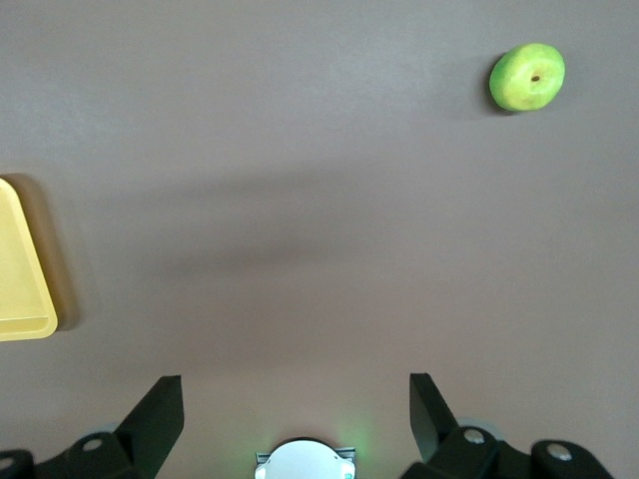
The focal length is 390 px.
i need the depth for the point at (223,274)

Looks like 61.4 cm.

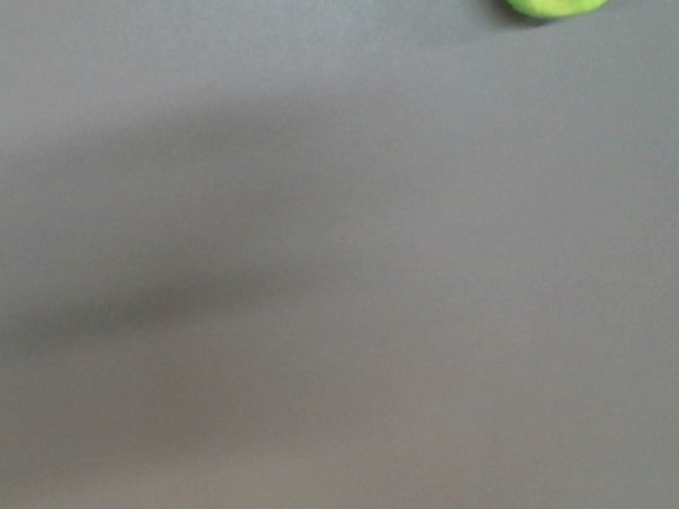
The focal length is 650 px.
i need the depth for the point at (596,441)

Looks like 61.4 cm.

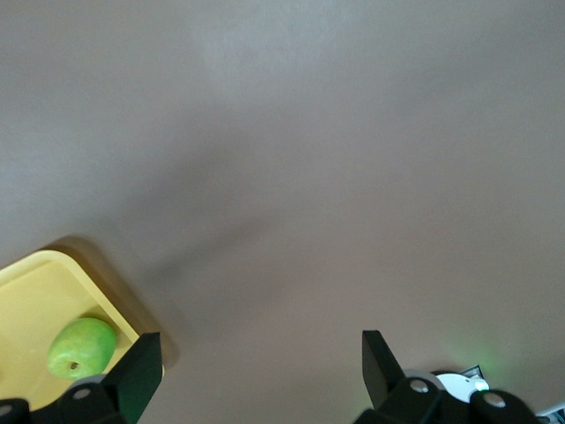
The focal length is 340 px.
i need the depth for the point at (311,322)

Looks like 54.8 cm.

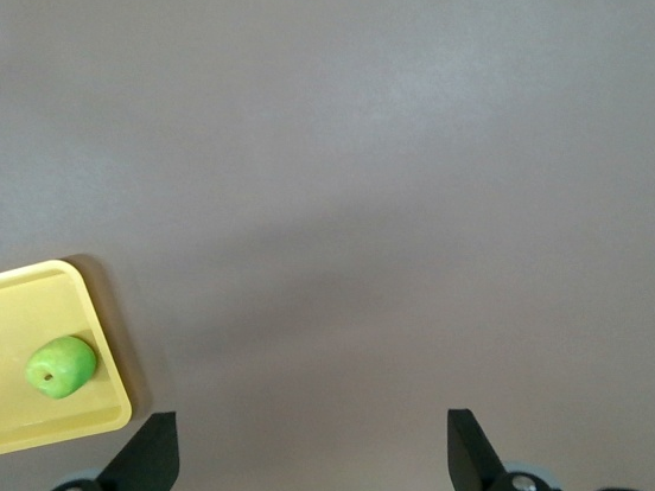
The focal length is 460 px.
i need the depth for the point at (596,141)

Looks like 56.2 cm.

